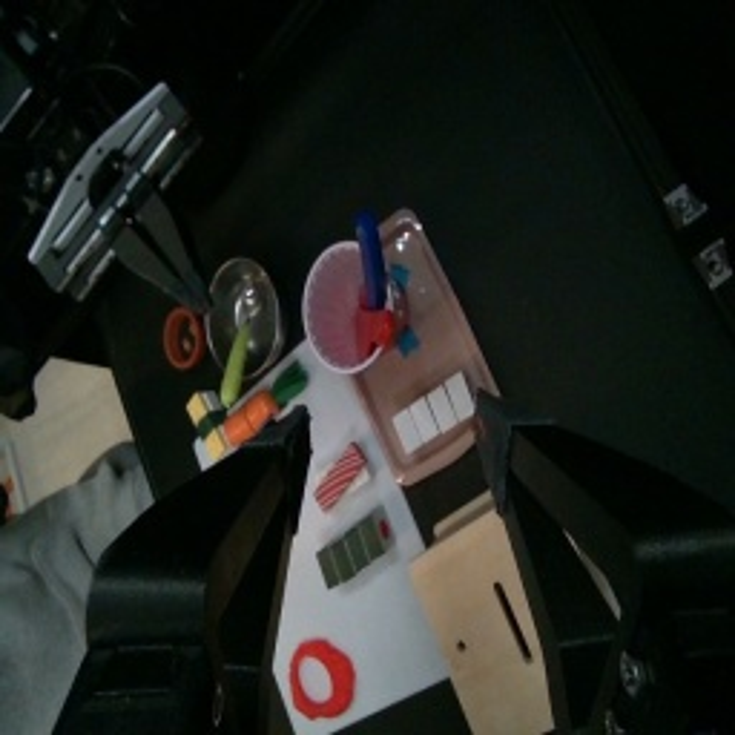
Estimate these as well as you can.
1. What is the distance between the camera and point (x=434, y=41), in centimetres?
Somewhere near 53 centimetres.
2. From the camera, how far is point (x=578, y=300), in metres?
About 0.48 metres from the camera.
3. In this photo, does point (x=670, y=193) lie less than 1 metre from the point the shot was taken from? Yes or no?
Yes.
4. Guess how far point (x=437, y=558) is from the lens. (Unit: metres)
I'd say 0.43 metres.
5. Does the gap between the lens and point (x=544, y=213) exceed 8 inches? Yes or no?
Yes.
